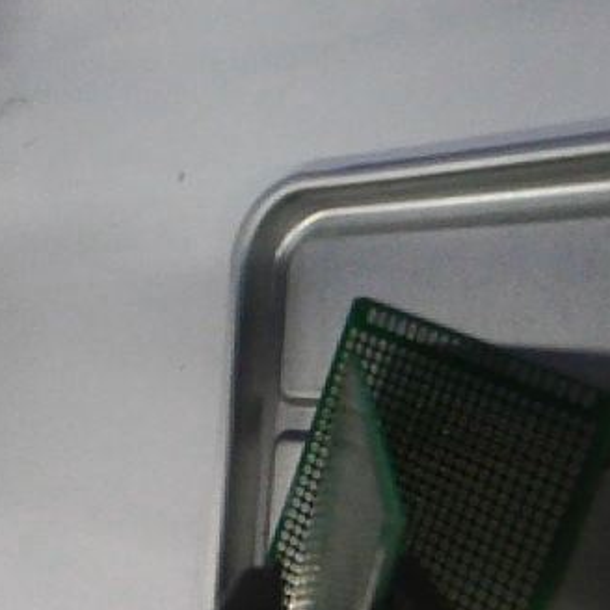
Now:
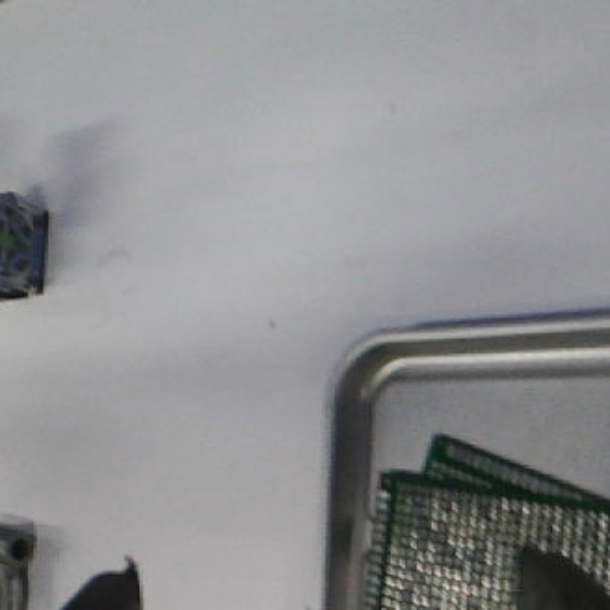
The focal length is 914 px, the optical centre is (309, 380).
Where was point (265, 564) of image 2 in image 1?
[172, 451]
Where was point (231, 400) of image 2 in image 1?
[137, 267]
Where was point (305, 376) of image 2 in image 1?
[217, 236]
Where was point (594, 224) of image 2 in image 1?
[547, 32]
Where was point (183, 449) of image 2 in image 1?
[86, 324]
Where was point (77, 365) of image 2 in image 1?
out of view
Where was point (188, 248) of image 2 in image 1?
[92, 91]
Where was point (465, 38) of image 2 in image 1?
out of view
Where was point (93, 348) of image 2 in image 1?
out of view
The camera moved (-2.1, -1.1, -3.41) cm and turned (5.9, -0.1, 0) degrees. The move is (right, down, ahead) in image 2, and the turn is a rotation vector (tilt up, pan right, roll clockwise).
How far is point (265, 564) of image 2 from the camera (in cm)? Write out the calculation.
Match in image 1: (172, 451)
Lens distortion: small
Corrected for the turn = (172, 451) rotated by (-5.9, 0.1, 0) degrees = (172, 547)
Shift in x = 172 - 265 = -93 px
Pixels from centre = 172 - 309 = -137 px
Depth = (focal length · move right - pixels from centre · move ahead) / shift = (914 · (-2.1) - (-137) · (-3.41)) / (-93) = (-1919.4 - 467.17) / (-93) = -2386.57 / (-93) = 25.7 cm
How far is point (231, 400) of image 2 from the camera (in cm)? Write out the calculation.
Match in image 1: (137, 267)
Lens distortion: small
Corrected for the turn = (137, 267) rotated by (-5.9, 0.1, 0) degrees = (140, 362)
Shift in x = 140 - 231 = -91 px
Pixels from centre = 140 - 309 = -169 px
Depth = (focal length · move right - pixels from centre · move ahead) / shift = (914 · (-2.1) - (-169) · (-3.41)) / (-91) = (-1919.4 - 576.29) / (-91) = -2495.69 / (-91) = 27.4 cm
